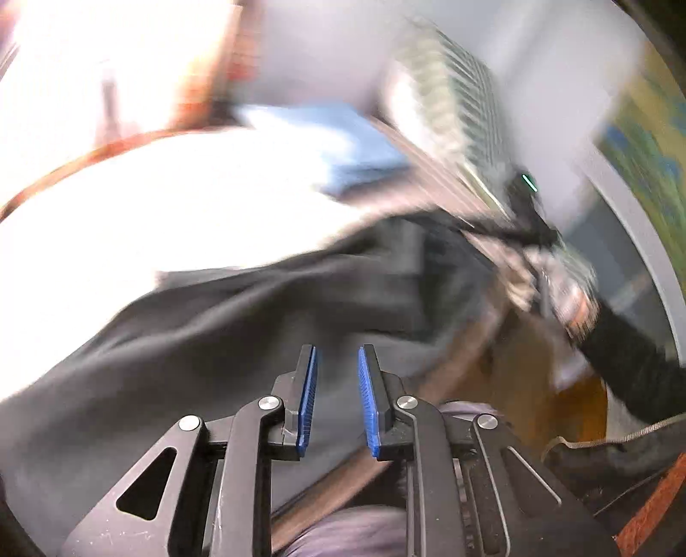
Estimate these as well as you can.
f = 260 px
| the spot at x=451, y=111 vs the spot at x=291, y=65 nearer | The spot at x=291, y=65. |
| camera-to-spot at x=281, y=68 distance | 37.5 cm. |
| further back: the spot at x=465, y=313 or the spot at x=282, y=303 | The spot at x=465, y=313. |
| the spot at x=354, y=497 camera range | 16.6 cm. |
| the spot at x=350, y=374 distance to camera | 21.3 cm. |
